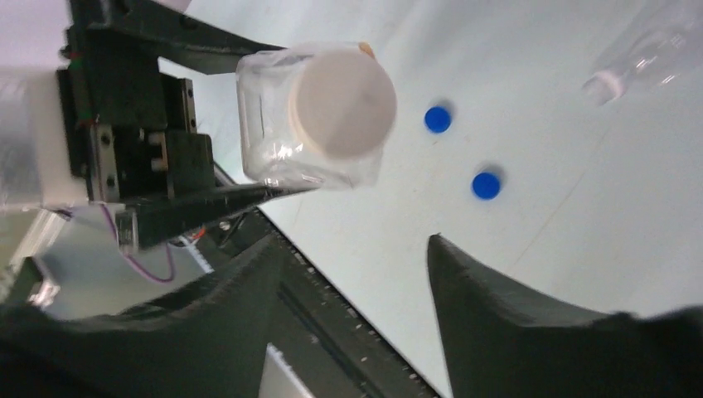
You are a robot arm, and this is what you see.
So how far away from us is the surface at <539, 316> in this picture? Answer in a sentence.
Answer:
From the viewpoint of this photo, the surface at <539, 316> is 0.066 metres away.
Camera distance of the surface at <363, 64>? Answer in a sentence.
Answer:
The camera's distance to the surface at <363, 64> comes out to 0.136 metres.
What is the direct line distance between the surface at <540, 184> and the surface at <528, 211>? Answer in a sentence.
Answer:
The actual distance between the surface at <540, 184> and the surface at <528, 211> is close to 0.031 metres.
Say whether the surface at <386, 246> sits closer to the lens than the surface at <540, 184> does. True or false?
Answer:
False.
